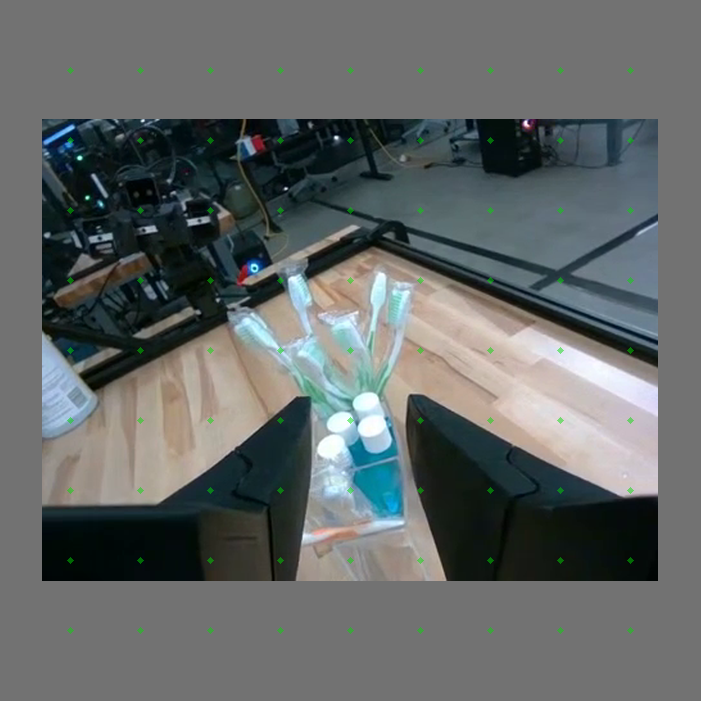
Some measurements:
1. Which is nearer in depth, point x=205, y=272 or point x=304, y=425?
Point x=304, y=425.
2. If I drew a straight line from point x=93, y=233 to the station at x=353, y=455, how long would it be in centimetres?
Approx. 49.4 cm.
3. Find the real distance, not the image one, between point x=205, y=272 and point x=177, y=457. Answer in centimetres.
Approx. 36.7 cm.
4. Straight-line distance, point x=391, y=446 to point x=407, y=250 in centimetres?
Approx. 52.1 cm.
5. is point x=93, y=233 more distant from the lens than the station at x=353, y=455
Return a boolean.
True
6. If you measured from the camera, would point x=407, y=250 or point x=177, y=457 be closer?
Point x=177, y=457.
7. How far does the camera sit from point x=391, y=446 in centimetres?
Approx. 32.9 cm.
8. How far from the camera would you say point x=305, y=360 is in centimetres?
Approx. 30.0 cm.
